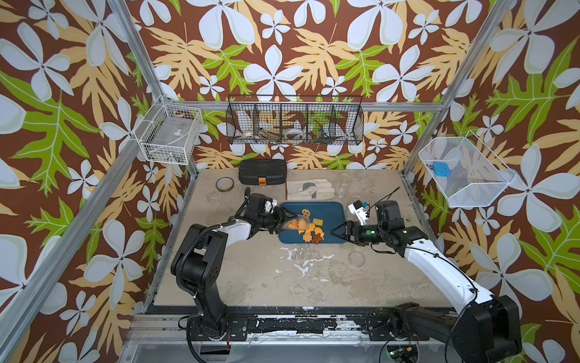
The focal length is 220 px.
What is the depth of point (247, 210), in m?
0.777
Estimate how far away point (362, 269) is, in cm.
89.7
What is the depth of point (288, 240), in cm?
95.6
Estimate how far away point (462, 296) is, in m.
0.436
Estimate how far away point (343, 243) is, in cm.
96.2
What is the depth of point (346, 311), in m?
0.816
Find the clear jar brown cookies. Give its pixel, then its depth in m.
(342, 188), 1.115 m
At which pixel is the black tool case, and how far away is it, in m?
(259, 172), 1.156 m
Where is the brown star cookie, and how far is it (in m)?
(317, 238), 0.954 m
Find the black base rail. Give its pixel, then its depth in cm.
(308, 324), 77.1 cm
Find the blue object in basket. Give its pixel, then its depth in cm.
(440, 169), 87.8 cm
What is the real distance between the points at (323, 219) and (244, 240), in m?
0.448
